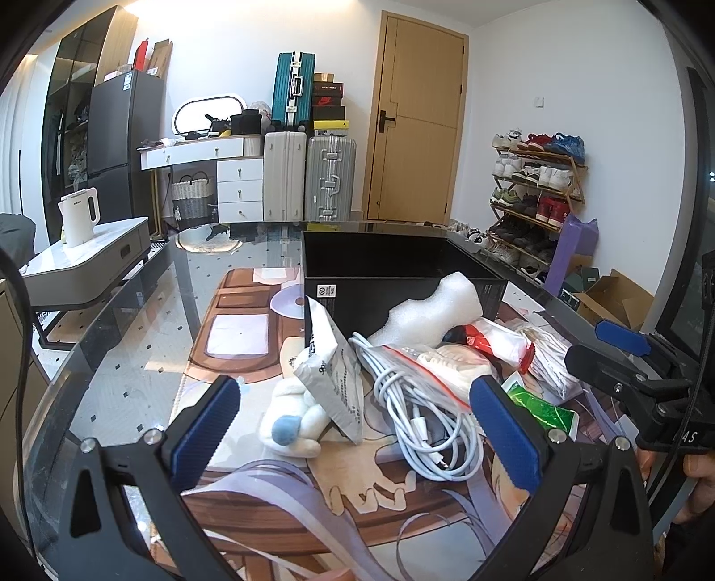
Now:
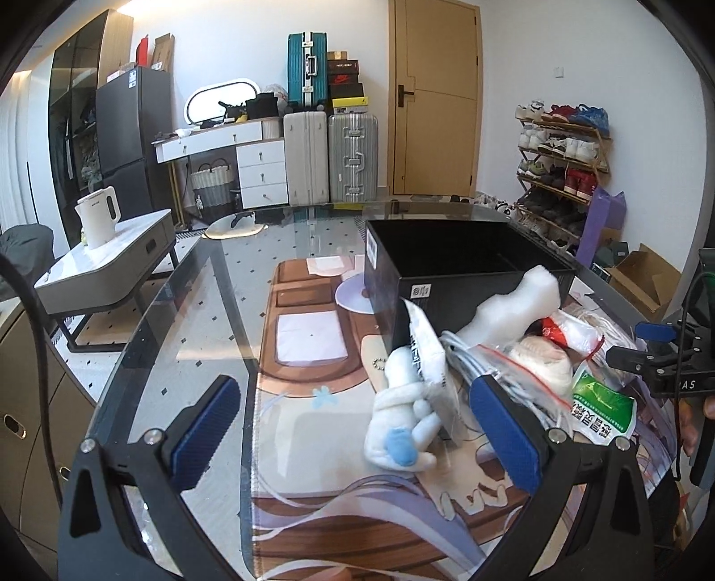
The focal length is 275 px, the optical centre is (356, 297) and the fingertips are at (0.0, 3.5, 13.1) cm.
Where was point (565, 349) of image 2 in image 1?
[490, 358]
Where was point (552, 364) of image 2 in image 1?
[465, 369]
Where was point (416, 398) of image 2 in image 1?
[308, 388]
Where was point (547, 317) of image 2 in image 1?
[468, 324]
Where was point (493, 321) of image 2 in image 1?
[403, 324]
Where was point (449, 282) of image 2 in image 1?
[358, 284]
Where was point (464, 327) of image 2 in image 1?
[377, 331]
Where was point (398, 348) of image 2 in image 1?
[307, 345]
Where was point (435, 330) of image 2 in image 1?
[342, 330]
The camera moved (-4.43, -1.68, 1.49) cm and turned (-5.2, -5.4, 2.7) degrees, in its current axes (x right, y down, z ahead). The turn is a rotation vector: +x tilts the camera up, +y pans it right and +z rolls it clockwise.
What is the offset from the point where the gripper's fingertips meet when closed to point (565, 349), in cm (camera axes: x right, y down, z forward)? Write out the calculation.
Same point in image 1: (490, 358)
Lens distortion: too large to triangulate
Estimated depth ≈ 19.2 cm
Right of the camera ≈ 18.9 cm
Down from the camera ≈ 4.7 cm
Offset = (right, down, depth) - fingertips = (18.9, 4.7, 19.2) - (0.0, 3.5, 13.1) = (18.9, 1.2, 6.1) cm
Would the fingertips close on that exact spot? no
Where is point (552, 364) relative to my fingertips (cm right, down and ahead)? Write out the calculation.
Same point in image 1: (465, 369)
Lens distortion: too large to triangulate
Estimated depth ≈ 15.4 cm
Right of the camera ≈ 13.8 cm
Down from the camera ≈ 4.7 cm
Offset = (right, down, depth) - fingertips = (13.8, 4.7, 15.4) - (0.0, 3.5, 13.1) = (13.8, 1.2, 2.3) cm
Would the fingertips close on that exact spot? no
